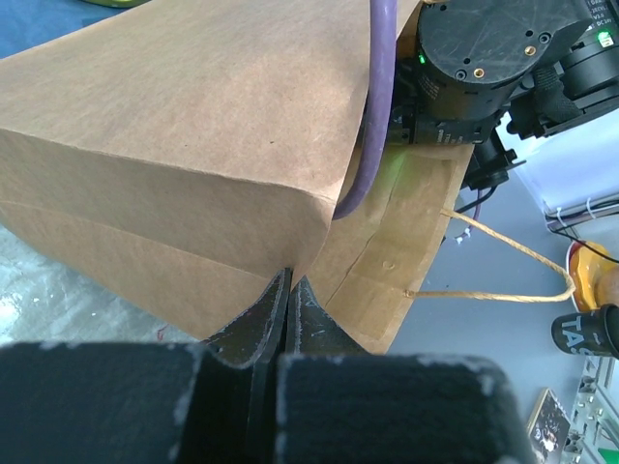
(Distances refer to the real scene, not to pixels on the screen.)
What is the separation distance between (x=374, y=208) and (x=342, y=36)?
13.6 centimetres

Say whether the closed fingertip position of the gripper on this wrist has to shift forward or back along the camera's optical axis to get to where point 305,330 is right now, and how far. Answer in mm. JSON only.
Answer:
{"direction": "back", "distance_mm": 62}

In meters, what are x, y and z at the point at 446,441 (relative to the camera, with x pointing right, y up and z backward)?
(0.011, -0.016, -0.029)

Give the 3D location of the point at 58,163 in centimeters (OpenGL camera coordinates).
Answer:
(-11.5, 3.3, -17.3)

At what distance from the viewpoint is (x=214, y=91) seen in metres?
0.158

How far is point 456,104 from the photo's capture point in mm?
185

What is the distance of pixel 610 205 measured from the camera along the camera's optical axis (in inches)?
27.46

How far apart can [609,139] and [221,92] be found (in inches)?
30.99

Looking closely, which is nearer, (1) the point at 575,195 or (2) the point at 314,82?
(2) the point at 314,82

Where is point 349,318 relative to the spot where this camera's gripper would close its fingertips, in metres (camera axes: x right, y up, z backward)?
(0.032, -0.036, -0.094)

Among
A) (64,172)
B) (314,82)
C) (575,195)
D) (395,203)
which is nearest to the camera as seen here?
(314,82)

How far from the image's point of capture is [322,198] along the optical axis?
11.7 centimetres

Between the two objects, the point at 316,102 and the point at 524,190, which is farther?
the point at 524,190

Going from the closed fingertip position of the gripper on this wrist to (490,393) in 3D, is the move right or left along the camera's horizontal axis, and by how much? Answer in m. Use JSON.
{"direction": "right", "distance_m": 0.021}

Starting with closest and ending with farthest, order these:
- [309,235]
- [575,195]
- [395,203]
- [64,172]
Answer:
1. [309,235]
2. [64,172]
3. [395,203]
4. [575,195]

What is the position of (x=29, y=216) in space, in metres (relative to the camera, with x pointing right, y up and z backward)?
(-0.180, 0.012, -0.241)

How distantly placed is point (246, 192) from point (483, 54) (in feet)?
0.388

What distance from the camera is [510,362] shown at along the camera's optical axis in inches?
23.27

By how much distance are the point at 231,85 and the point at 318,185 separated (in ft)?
0.235

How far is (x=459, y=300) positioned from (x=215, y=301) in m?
0.476

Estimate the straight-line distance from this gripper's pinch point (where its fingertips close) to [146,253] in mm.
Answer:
89

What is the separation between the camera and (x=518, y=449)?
2.9 cm

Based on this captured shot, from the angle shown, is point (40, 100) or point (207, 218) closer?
point (207, 218)

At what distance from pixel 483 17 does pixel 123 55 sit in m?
0.179

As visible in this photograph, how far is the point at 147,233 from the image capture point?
0.178 meters

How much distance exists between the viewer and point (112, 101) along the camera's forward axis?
17.2 cm

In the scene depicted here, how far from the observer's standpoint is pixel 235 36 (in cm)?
18.9
